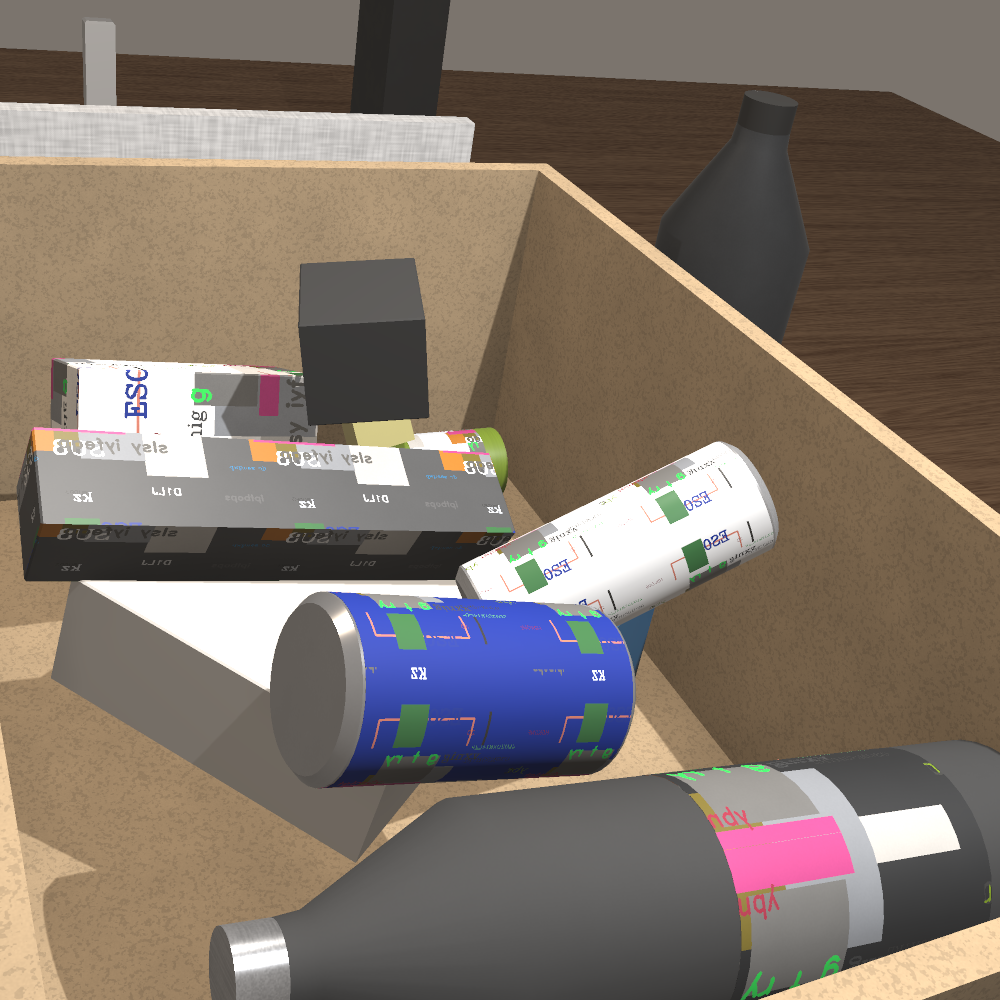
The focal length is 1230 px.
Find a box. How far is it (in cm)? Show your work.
Pixel: (250, 509)
Endpoints: (18, 504), (505, 504)
Size in pixels = 505 - 18 = 487 px
Actual size ≈ 20.8 cm
Distance = focal length × actual size / size in pixels = 1230 × 20.8 / 487 = 52.5 cm
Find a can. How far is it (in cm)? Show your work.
Pixel: (447, 690)
Endpoints: (270, 690), (635, 690)
Size in pixels = 635 - 270 = 365 px
Actual size ≈ 13.3 cm
Distance = focal length × actual size / size in pixels = 1230 × 13.3 / 365 = 44.8 cm
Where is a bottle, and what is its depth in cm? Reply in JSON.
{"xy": [647, 886], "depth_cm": 38.3}
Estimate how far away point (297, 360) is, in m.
0.808
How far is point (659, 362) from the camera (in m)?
0.700
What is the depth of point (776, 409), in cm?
61.0
